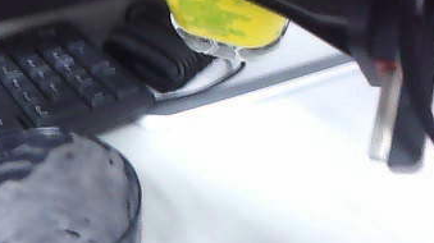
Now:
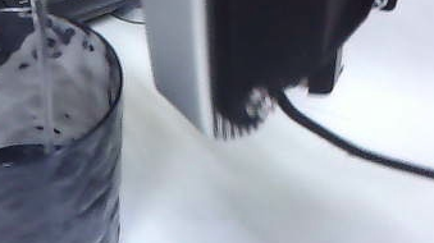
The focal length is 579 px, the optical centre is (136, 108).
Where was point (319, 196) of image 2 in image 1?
out of view
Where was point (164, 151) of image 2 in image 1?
out of view
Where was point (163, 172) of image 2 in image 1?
out of view
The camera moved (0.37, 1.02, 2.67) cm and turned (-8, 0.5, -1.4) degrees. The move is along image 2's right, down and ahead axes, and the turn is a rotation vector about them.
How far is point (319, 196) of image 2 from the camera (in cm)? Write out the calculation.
Match in image 1: out of view, so can't triangulate
Estimated depth: about 26.7 cm
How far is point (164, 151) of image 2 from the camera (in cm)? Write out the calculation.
Match in image 1: out of view, so can't triangulate
Estimated depth: about 28.6 cm
